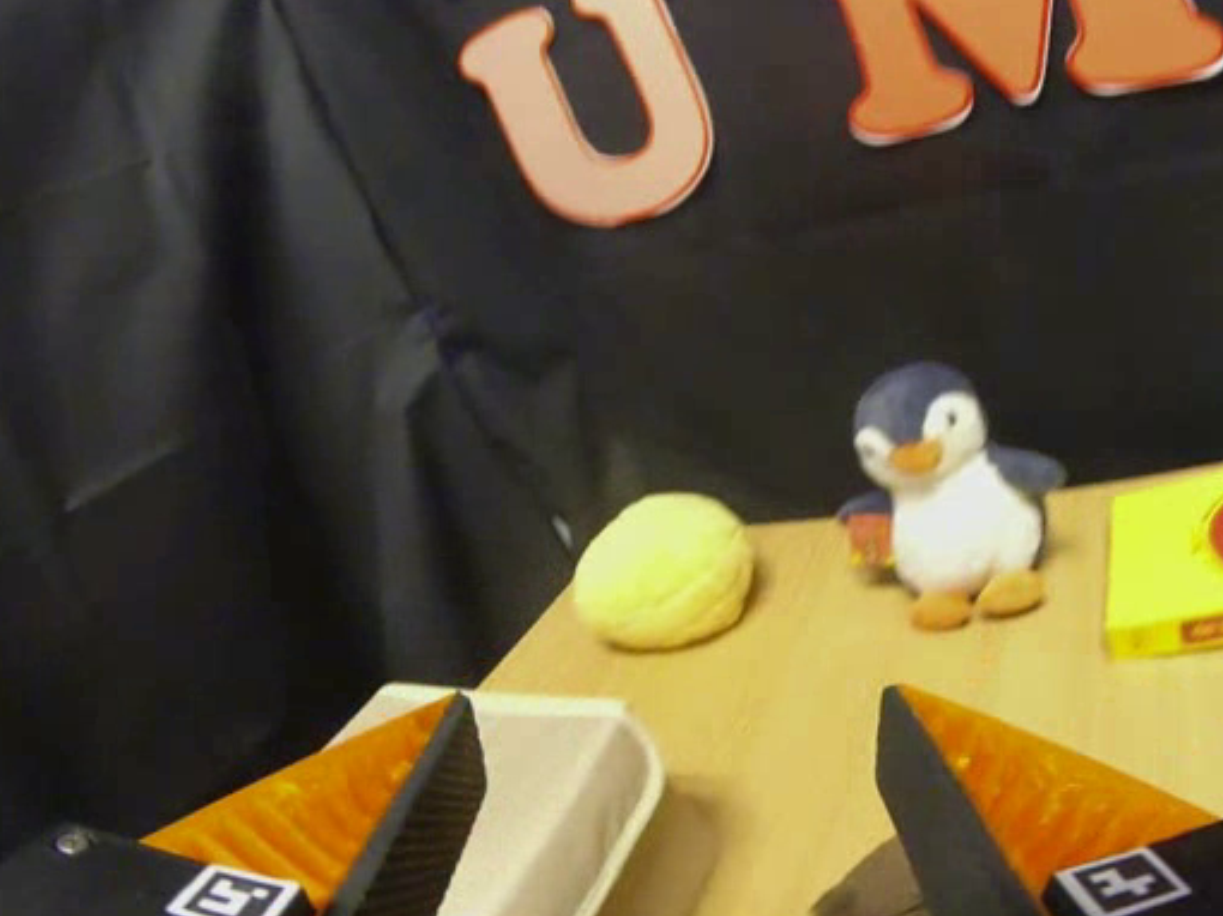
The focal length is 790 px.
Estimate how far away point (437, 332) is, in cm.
107.5
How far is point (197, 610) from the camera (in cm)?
80.1
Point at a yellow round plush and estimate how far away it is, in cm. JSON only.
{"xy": [660, 583], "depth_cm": 63.2}
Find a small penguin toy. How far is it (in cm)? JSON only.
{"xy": [958, 499], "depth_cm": 56.1}
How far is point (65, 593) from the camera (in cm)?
66.0
